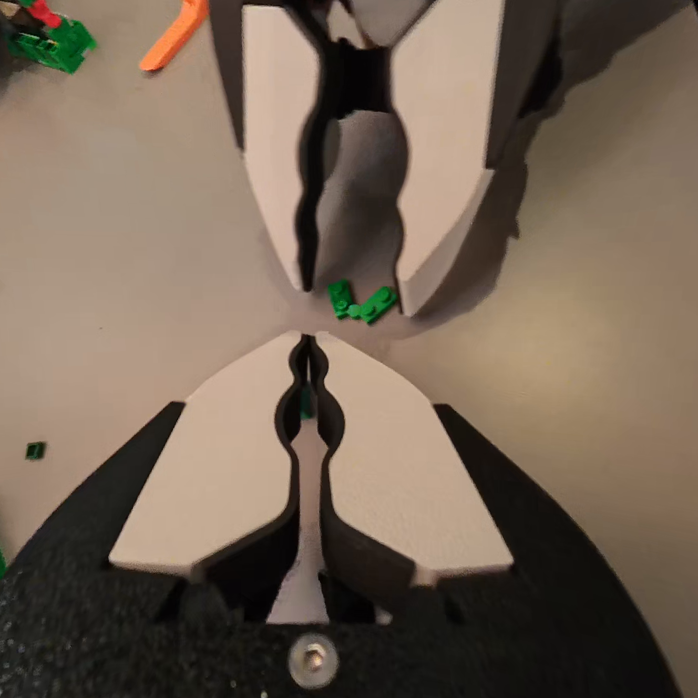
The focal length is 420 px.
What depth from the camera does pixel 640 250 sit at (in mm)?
160

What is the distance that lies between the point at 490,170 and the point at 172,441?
0.364 ft

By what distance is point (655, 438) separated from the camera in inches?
5.38

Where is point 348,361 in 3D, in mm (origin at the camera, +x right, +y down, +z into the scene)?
(-1, 4, 111)

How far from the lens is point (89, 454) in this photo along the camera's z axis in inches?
7.15

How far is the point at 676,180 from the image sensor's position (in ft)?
0.547

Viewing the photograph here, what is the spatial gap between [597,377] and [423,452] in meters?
0.091

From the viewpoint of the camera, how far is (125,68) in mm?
294

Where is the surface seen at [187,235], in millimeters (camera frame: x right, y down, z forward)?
(-86, -59, 218)

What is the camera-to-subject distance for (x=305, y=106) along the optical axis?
0.446 feet

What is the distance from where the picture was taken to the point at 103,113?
11.04 inches

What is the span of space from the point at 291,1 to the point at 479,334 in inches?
4.80

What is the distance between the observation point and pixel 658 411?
139 mm

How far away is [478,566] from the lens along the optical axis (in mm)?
65

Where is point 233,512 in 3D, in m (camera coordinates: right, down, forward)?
(-0.020, 0.028, 0.068)
